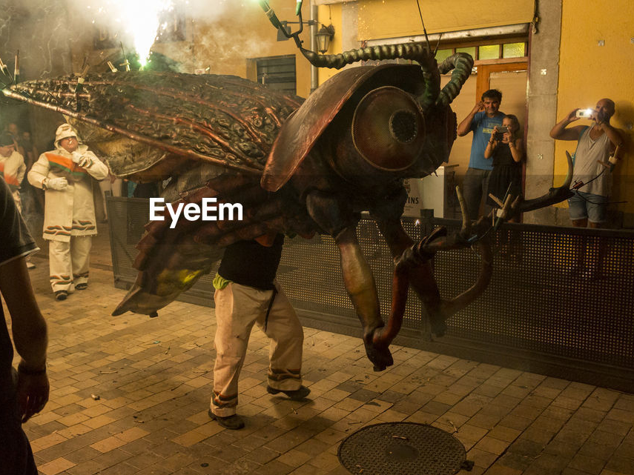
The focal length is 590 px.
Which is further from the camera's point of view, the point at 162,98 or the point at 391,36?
the point at 391,36

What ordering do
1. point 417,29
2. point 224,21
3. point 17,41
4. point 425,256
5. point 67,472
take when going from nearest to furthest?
point 425,256 < point 67,472 < point 17,41 < point 417,29 < point 224,21

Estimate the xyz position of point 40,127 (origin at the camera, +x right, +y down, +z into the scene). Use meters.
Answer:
(-4.74, -1.89, 9.62)

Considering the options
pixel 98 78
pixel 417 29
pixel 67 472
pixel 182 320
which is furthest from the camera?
pixel 417 29

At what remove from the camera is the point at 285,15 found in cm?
1098

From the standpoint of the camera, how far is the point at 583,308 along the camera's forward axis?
4597 millimetres

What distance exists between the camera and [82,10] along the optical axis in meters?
6.98

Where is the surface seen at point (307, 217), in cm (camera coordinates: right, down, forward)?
(-5, -10, 279)

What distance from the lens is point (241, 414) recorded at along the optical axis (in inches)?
164

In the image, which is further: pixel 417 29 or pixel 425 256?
pixel 417 29

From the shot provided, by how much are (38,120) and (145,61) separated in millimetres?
7707

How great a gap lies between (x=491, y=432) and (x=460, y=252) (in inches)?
62.4

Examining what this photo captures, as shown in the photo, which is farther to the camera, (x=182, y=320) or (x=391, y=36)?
(x=391, y=36)

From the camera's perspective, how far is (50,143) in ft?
25.1

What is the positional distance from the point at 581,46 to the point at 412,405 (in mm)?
5729

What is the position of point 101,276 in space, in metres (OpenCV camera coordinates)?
(-2.92, 0.53, 7.74)

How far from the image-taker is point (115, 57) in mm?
4190

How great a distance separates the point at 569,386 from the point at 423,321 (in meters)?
1.21

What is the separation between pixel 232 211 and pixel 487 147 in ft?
15.7

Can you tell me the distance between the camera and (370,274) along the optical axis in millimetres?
2619

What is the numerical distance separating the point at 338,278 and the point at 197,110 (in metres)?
3.13

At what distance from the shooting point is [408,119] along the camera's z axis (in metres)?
2.43

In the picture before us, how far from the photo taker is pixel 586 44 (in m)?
7.72
